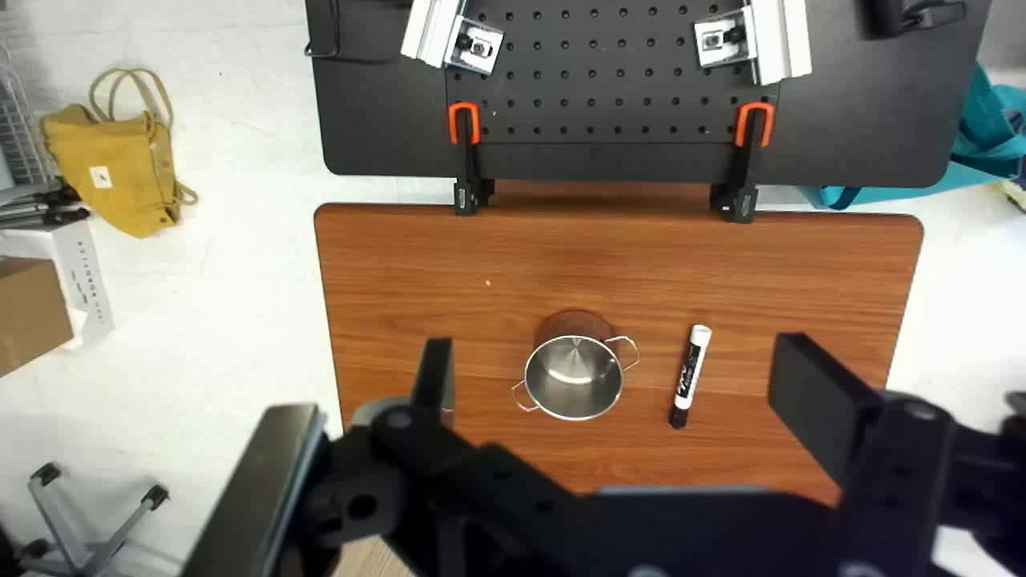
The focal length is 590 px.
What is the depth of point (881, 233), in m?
0.548
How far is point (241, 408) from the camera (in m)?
1.751
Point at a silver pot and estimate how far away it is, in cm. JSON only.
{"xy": [575, 392], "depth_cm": 64.1}
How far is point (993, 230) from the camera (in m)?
1.265
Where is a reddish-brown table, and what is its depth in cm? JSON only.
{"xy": [401, 272], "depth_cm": 64.3}
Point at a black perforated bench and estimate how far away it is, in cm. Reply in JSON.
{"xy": [593, 72], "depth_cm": 54.8}
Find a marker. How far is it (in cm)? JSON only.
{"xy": [690, 376], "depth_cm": 62.6}
